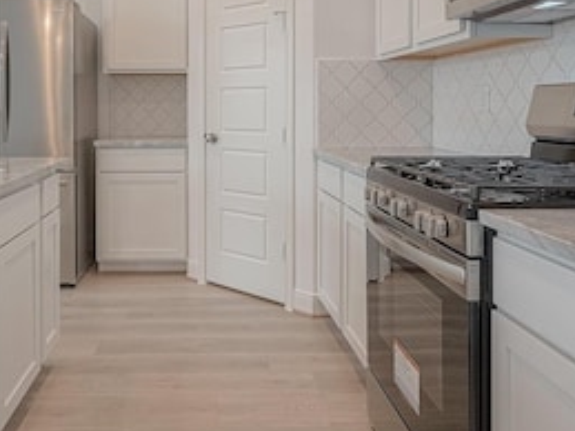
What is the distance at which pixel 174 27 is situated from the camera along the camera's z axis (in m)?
4.15

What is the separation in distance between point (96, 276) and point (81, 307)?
0.67 m

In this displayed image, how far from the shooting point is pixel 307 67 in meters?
3.31

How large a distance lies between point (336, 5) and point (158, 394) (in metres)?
2.15

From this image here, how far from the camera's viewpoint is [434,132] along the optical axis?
3292 mm

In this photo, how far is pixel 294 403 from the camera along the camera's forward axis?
2.49 meters

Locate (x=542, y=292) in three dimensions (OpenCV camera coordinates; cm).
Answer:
(44, 12, 119)

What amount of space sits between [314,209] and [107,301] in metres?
1.34

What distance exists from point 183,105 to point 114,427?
285 cm

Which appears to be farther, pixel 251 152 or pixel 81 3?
pixel 81 3

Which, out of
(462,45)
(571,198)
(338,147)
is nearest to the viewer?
(571,198)

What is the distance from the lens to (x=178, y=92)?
14.9 feet

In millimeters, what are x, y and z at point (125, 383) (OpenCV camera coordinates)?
(-681, 674, 2559)

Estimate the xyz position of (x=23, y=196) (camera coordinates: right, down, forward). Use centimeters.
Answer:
(-93, -7, 204)

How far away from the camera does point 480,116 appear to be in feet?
8.93

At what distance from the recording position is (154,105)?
4545 mm

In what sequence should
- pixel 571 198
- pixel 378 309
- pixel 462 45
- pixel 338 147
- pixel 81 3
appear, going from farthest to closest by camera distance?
pixel 81 3
pixel 338 147
pixel 462 45
pixel 378 309
pixel 571 198

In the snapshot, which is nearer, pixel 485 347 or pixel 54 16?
pixel 485 347

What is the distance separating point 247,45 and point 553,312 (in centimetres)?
274

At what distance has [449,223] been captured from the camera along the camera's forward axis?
143 centimetres

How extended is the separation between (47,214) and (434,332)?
1570 millimetres

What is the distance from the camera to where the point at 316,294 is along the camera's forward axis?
3435mm

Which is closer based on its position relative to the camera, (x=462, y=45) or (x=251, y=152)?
(x=462, y=45)
